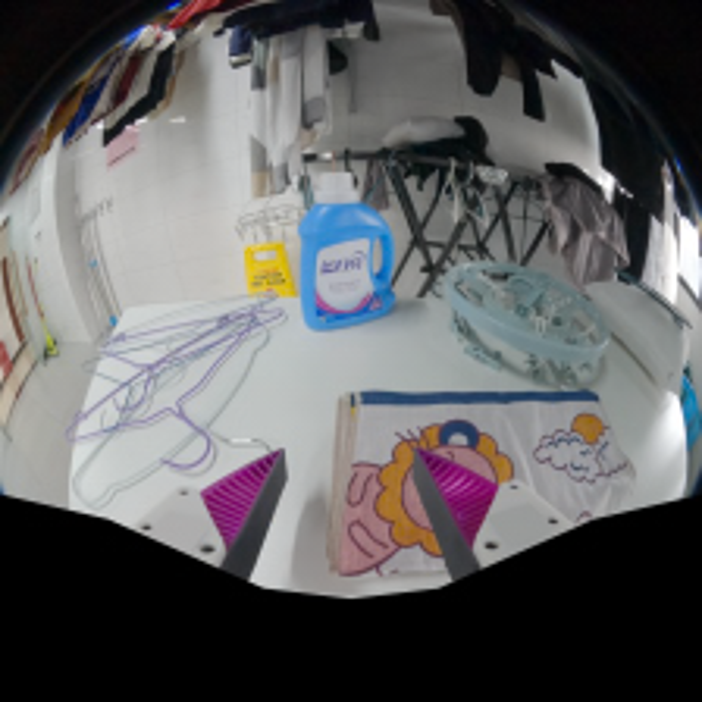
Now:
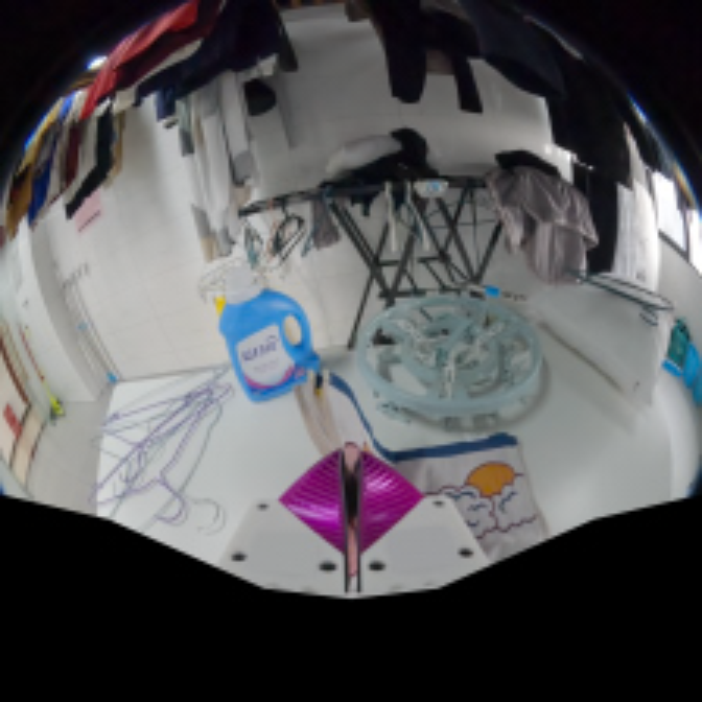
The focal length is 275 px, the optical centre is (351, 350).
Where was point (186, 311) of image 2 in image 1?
[207, 259]
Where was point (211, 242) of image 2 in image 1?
[265, 177]
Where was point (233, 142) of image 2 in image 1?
[309, 86]
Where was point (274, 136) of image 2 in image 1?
[335, 99]
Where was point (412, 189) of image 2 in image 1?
[474, 171]
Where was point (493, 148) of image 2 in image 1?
[544, 157]
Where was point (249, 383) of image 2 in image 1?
[318, 304]
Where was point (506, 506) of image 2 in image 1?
[604, 453]
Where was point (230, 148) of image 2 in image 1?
[304, 92]
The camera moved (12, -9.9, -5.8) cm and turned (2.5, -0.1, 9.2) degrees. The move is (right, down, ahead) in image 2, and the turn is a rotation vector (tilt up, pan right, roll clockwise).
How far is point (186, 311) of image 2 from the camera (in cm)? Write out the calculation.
Same point in image 1: (207, 259)
Lens distortion: too large to triangulate
Estimated depth ≈ 158.5 cm
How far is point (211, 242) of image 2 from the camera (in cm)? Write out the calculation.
Same point in image 1: (265, 177)
Lens distortion: too large to triangulate
Estimated depth ≈ 79.2 cm
